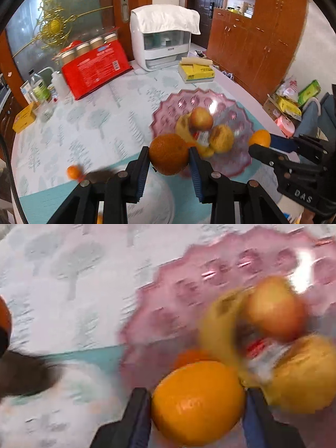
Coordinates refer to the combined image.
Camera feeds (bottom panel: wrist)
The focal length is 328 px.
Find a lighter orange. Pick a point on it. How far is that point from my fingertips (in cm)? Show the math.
Where the fingertips would meet: at (199, 401), depth: about 12.9 cm
Lighter orange: at (198, 403), depth: about 10.7 cm
Forward = object depth - fingertip depth = 10.7 - 12.9 = -2.2 cm
Right of the fingertips: about 0.0 cm
Down from the fingertips: about -0.5 cm
Total distance = sqrt(forward^2 + right^2 + down^2) = sqrt((-2.2)^2 + 0.0^2 + (-0.5)^2) = 2.3 cm
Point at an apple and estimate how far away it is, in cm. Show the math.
Location: (276, 309)
Opposite edges: (255, 329), (298, 294)
Apparent span = sqrt((298 - 255)^2 + (329 - 294)^2) = 55 px
Physical span: about 5.3 cm
Depth = focal length * physical span / apparent span = 328 * 5.3 / 55 = 31.6 cm
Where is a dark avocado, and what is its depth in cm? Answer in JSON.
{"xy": [24, 371], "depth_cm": 32.9}
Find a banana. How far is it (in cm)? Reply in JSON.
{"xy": [222, 328], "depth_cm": 32.3}
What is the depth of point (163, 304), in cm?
34.0
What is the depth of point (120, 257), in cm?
48.7
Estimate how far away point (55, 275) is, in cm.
48.8
